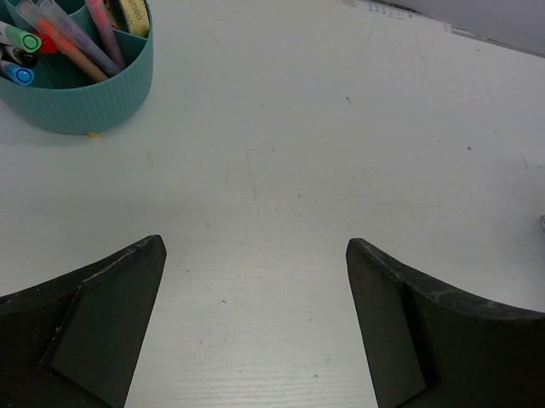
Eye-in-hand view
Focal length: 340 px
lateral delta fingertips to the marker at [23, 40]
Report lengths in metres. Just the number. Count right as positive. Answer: -0.154
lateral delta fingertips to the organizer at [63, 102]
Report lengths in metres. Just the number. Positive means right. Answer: -0.156
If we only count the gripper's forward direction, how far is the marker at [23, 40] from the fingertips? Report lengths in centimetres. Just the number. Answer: 13.8
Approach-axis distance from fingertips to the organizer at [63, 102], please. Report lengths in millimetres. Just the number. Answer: 148
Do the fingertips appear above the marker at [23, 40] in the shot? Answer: no
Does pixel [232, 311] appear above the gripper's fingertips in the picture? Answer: no
